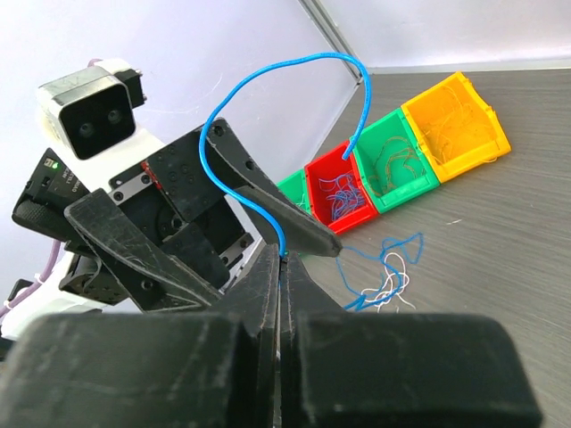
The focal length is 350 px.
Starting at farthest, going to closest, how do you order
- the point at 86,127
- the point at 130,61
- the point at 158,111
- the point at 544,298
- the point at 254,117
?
the point at 254,117
the point at 158,111
the point at 130,61
the point at 544,298
the point at 86,127

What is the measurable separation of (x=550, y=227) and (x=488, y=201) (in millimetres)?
99

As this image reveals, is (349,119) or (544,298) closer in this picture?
(544,298)

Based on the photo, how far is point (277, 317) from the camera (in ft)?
0.262

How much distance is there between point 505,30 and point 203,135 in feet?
2.251

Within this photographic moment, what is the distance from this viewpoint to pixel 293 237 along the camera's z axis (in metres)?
0.225

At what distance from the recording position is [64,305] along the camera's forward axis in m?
0.365

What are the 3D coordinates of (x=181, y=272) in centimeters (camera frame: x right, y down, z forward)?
(-5.6, 3.1, 18.6)

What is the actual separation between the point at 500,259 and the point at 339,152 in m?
0.377

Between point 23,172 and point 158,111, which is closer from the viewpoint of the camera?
point 23,172

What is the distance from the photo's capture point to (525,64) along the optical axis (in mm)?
654

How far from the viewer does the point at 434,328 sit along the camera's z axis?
1.33 inches

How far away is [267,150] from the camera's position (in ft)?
3.035

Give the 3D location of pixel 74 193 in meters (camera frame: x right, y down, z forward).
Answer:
(-0.157, -0.015, 0.256)

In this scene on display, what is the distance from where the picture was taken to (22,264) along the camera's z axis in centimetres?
66.7

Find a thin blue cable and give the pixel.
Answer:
[265, 69]

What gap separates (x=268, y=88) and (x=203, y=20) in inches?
8.40

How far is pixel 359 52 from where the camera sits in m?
0.943
